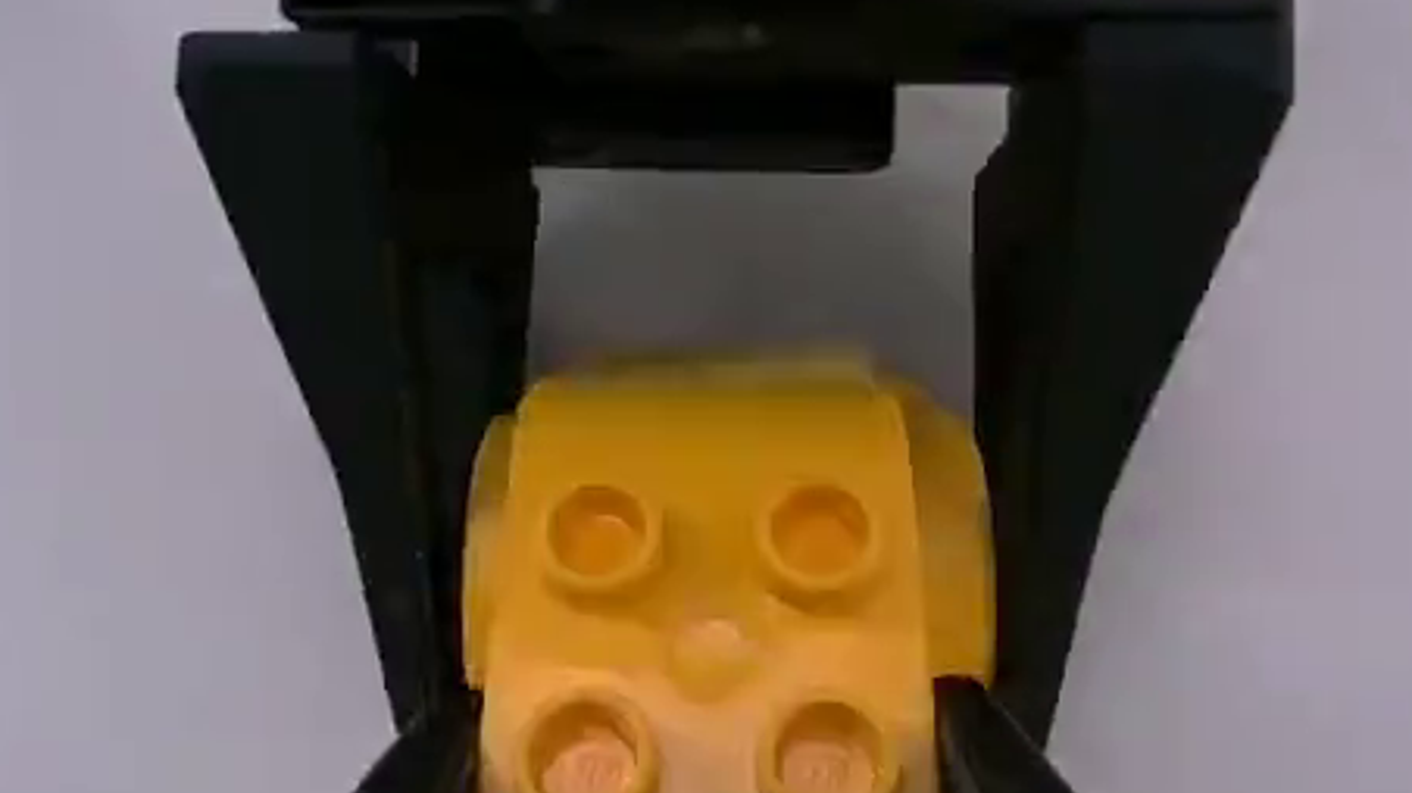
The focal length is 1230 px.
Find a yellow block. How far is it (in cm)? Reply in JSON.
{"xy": [726, 557], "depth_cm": 9.6}
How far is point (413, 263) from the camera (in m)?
0.120
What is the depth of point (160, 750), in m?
0.145
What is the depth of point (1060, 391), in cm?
11.4
